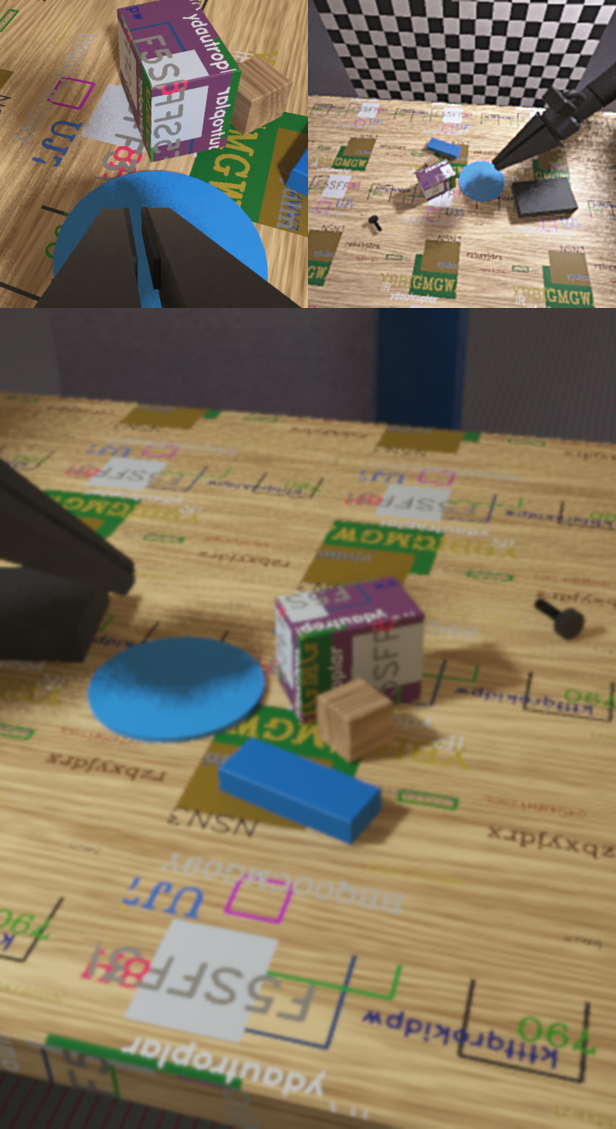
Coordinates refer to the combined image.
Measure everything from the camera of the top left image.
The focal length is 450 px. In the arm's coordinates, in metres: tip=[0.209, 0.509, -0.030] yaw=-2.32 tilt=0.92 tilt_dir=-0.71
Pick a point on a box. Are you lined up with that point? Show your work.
Box: pixel (176, 77)
Where the gripper would land if it went straight down: (137, 292)
Error right in the picture ≈ 0.026 m
Error up in the picture ≈ 0.084 m
Picture right, in the arm's axes = (cos(yaw), sin(yaw)) = (cos(-2.32), sin(-2.32)) = (-0.681, -0.732)
Picture up, in the arm's axes = (-sin(yaw), cos(yaw)) = (0.732, -0.681)
Move = error right · picture right + error up · picture up = 0.026 · (-0.681, -0.732) + 0.084 · (0.732, -0.681) = (0.044, -0.076) m
Goal = tip + move = (0.209, 0.509) + (0.044, -0.076) = (0.253, 0.433) m
Distance to move = √(0.044² + (-0.076)²) = 0.088 m
Lined up (within 0.02 m)? 0.088 ≥ 0.02, so no
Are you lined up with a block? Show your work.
Block: pixel (259, 95)
Where the gripper would land if it went straight down: (137, 292)
Error right in the picture ≈ 0.074 m
Error up in the picture ≈ 0.098 m
Picture right, in the arm's axes = (cos(yaw), sin(yaw)) = (cos(-2.32), sin(-2.32)) = (-0.681, -0.732)
Picture up, in the arm's axes = (-sin(yaw), cos(yaw)) = (0.732, -0.681)
Move = error right · picture right + error up · picture up = 0.074 · (-0.681, -0.732) + 0.098 · (0.732, -0.681) = (0.021, -0.121) m
Goal = tip + move = (0.209, 0.509) + (0.021, -0.121) = (0.230, 0.388) m
Distance to move = √(0.021² + (-0.121)²) = 0.123 m
Lined up (within 0.02 m)? 0.123 ≥ 0.02, so no
